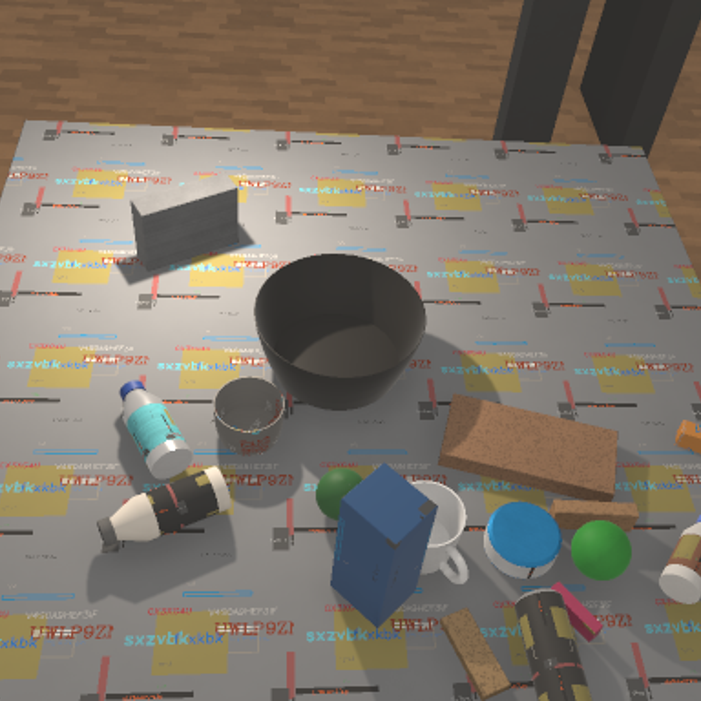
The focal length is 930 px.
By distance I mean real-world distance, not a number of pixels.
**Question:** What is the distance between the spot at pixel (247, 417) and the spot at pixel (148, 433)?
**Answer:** 5.2 in

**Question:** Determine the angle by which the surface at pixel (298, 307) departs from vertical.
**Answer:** 18°

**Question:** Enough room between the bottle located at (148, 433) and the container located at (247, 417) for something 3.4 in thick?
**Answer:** nope

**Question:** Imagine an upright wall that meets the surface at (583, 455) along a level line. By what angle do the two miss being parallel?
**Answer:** 90°

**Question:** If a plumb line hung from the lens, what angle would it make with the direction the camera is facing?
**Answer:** 42°

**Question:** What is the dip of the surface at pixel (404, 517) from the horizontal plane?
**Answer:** 0°

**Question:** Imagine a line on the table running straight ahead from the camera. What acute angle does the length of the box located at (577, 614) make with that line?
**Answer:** 44°

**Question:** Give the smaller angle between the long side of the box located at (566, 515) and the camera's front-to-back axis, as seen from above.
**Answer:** 86°

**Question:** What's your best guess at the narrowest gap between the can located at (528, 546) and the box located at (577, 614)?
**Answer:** 0.8 in

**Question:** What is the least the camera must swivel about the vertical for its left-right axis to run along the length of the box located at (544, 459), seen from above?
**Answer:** 14°

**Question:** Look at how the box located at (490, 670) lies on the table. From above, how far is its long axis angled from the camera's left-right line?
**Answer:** 66°

